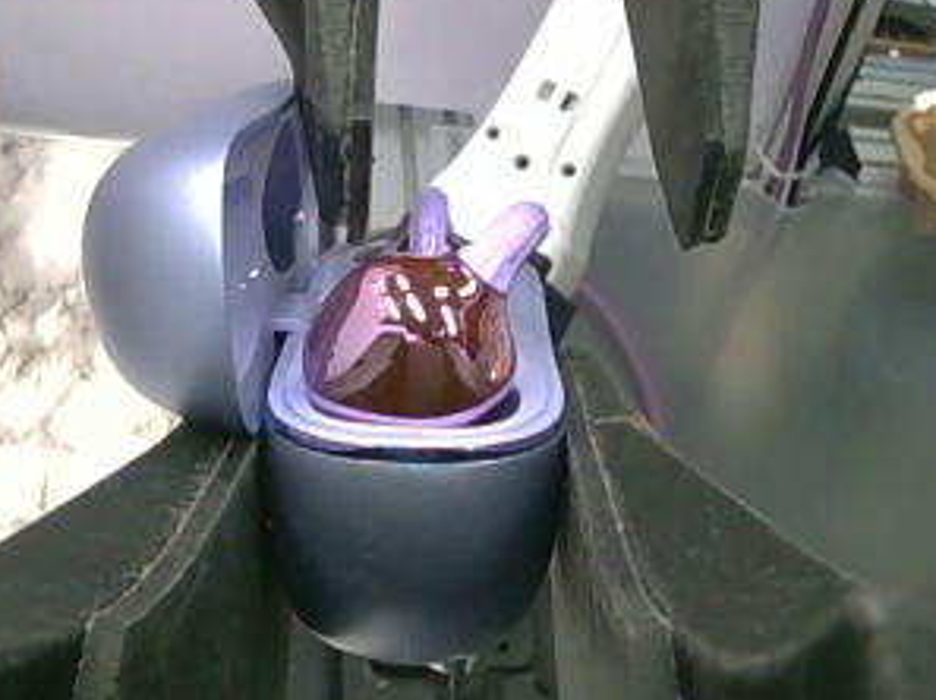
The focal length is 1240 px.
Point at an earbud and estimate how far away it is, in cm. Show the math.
Position in the image: (414, 338)
Edges: (336, 287), (508, 327)
Apparent size = √((508 - 336)² + (327 - 287)²) = 177 px
Actual size ≈ 1.7 cm
Distance from the camera = focal length · actual size / apparent size = 1240 · 1.7 / 177 = 11.9 cm
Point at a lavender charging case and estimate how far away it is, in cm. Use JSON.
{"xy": [414, 534], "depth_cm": 10.2}
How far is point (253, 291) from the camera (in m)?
0.11
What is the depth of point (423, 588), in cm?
10.5
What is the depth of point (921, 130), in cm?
83.9
